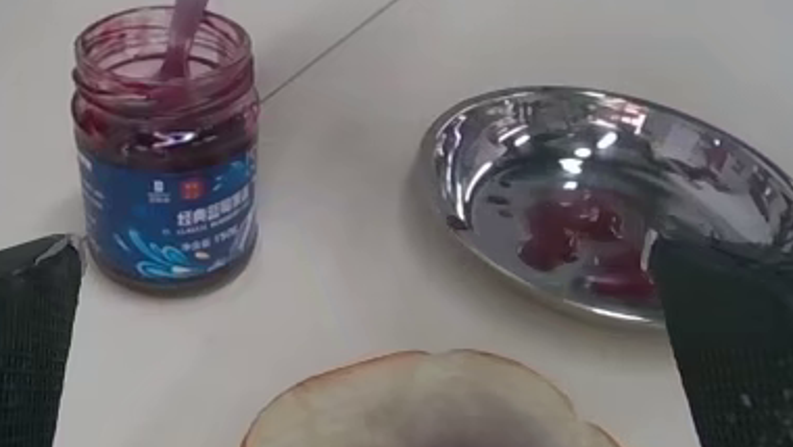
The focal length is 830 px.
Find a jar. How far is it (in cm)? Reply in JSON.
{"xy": [165, 149], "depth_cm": 23.1}
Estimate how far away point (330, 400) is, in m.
0.22
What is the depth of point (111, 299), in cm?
26.2
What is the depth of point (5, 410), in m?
0.07
